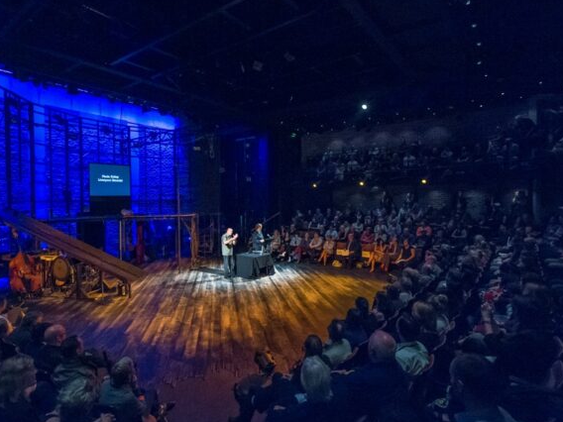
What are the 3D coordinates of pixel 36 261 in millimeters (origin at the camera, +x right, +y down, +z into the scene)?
(-6471, 1314, 7973)

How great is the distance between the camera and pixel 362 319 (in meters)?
3.98

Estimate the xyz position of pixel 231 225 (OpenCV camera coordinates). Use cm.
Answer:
(-256, 71, 1589)

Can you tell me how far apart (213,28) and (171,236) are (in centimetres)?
950

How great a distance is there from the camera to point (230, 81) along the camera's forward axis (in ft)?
38.5

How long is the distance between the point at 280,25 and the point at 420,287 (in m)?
6.79

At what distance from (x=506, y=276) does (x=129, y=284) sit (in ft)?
25.9

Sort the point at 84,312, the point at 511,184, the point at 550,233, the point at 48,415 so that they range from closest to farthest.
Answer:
the point at 48,415 → the point at 84,312 → the point at 550,233 → the point at 511,184

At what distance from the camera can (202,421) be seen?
329cm

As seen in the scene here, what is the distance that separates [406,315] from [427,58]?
9.72 metres

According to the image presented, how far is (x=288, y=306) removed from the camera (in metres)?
7.17

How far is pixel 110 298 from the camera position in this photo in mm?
7762

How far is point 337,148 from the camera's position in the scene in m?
16.6

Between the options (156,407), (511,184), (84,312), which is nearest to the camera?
(156,407)

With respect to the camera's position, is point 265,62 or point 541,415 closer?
point 541,415

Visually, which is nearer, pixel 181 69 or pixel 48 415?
pixel 48 415

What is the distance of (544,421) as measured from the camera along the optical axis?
7.35ft

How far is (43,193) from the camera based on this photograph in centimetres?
1088

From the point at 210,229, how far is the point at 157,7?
31.0 ft

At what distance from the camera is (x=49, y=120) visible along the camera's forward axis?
35.6 feet

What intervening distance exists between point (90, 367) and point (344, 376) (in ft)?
6.78

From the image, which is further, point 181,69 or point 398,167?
point 398,167

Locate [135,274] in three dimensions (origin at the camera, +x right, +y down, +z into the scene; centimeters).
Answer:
(-374, 162, 789)
